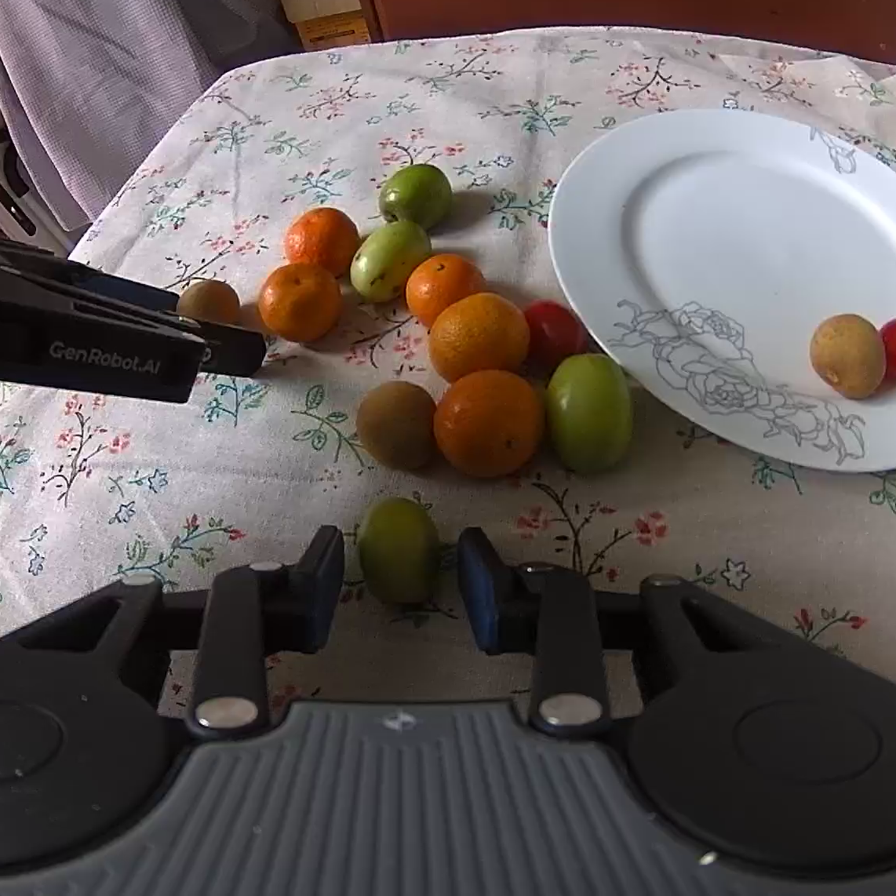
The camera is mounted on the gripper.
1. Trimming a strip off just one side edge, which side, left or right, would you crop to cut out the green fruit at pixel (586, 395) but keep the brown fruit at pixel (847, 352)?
Left
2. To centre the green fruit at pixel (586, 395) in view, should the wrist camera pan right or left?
Right
